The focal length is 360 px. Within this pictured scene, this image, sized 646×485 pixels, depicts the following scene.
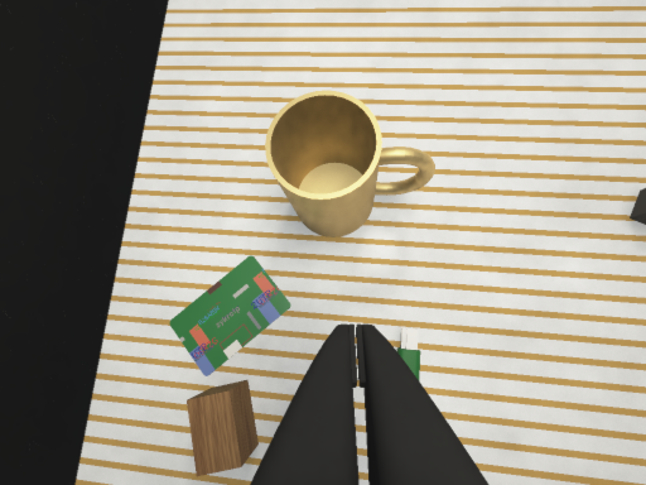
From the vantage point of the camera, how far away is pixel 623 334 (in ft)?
0.834

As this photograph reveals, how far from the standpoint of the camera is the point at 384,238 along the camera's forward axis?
11.18 inches

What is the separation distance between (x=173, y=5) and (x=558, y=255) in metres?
0.410

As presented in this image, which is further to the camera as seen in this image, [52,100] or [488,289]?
[52,100]

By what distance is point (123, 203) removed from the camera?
2.528 feet

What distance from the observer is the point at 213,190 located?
0.306m

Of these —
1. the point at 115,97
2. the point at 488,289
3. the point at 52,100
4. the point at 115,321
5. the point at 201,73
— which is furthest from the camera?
the point at 115,97

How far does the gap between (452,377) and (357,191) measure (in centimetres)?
15.9

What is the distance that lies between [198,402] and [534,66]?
368mm

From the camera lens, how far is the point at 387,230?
28.5cm

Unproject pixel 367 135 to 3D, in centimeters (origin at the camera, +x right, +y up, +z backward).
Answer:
(2.8, 6.6, -22.0)

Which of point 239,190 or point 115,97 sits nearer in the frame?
point 239,190

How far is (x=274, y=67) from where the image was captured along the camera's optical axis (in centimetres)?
32.4

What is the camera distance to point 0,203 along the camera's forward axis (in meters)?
0.511

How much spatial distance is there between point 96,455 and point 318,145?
0.947 ft

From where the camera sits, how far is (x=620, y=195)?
273 mm

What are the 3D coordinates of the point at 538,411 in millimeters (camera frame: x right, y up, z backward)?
(151, -118, -250)
